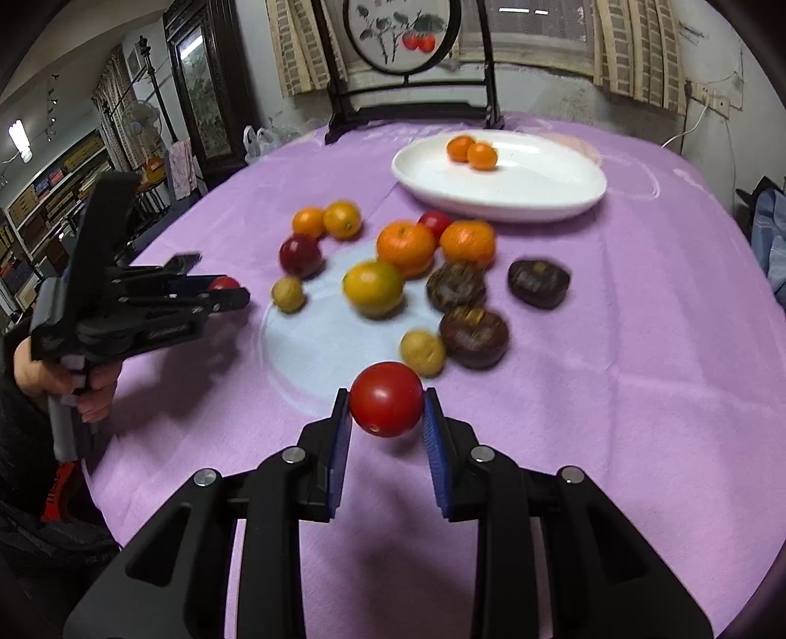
[INFO] true width of the red cherry tomato at pixel (x=386, y=395): 2.7 cm
[INFO] which nearer the white plate at pixel (x=541, y=180) or the red cherry tomato at pixel (x=386, y=395): the red cherry tomato
[INFO] further back: the small orange at pixel (x=405, y=245) or the rounder orange at pixel (x=342, y=218): the rounder orange
[INFO] est. distance the red cherry tomato at pixel (x=386, y=395) to the white plate at pixel (x=541, y=180): 33.7 cm
[INFO] Euclidean the rounder orange at pixel (x=342, y=218)–the small orange at pixel (x=405, y=245): 8.5 cm
